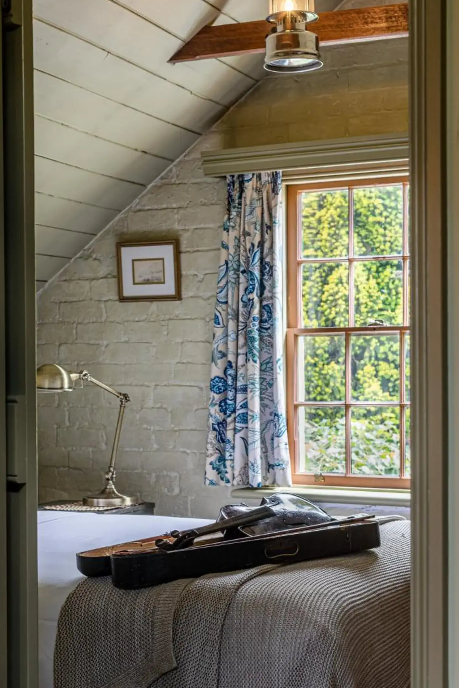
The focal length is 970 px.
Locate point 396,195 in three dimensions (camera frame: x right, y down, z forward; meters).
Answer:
(0.81, -0.72, 4.67)

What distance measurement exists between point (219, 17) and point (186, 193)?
1038 millimetres

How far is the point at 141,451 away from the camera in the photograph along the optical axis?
5029 millimetres

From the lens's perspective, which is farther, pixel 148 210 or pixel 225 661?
pixel 148 210

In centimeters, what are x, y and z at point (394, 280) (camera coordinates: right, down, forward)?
(80, -31, 467)

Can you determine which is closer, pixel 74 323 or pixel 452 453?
pixel 452 453

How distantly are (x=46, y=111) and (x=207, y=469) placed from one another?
1882mm

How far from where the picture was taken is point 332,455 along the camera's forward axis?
4.76 meters

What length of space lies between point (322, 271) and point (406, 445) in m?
0.94

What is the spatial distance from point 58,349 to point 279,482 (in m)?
1.43

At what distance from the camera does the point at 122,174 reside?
4.80 meters

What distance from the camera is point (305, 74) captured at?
188 inches

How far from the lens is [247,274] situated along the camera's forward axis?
471 centimetres

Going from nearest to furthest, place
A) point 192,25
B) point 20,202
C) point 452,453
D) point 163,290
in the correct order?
point 452,453 < point 20,202 < point 192,25 < point 163,290

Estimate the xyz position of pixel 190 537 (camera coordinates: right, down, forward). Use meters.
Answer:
(-0.10, 0.50, 2.52)

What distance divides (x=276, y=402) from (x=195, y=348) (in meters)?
0.54

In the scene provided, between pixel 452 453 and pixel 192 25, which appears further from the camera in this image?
pixel 192 25

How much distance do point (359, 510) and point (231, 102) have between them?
2.13 m

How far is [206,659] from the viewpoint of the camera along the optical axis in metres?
2.17

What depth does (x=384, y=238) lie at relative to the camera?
4.68m

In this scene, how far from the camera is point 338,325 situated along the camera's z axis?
4.78m

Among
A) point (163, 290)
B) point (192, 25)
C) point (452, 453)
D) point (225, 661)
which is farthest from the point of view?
point (163, 290)

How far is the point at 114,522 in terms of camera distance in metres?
3.23
